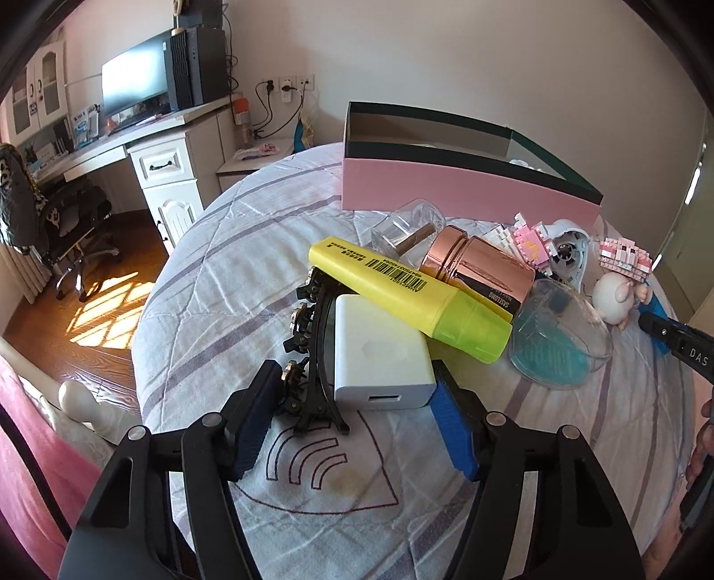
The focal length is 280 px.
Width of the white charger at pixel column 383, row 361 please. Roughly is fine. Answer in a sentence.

From the image, the width of the white charger at pixel column 383, row 361 is estimated at 36 millimeters.

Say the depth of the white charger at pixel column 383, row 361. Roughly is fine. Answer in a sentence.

From where the picture was taken, the white charger at pixel column 383, row 361 is about 99 millimeters away.

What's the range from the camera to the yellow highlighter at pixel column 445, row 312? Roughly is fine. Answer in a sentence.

The range from the camera to the yellow highlighter at pixel column 445, row 312 is 96 millimeters.

